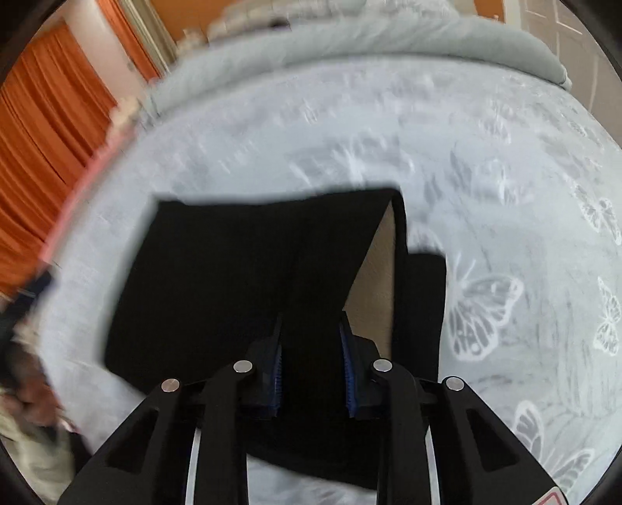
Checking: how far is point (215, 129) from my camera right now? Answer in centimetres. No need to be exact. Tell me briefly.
The distance between the lens and point (215, 129) is 45 cm.
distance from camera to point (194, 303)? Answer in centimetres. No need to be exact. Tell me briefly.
The distance between the lens and point (194, 303) is 21 cm.
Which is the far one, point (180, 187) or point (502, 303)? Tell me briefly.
For point (180, 187) versus point (502, 303), the deeper object is point (180, 187).
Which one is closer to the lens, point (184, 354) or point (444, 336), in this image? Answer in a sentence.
Of point (184, 354) and point (444, 336), the camera is closer to point (444, 336).
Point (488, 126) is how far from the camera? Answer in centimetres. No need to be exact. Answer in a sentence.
As far as I can tell, point (488, 126) is 24 cm from the camera.
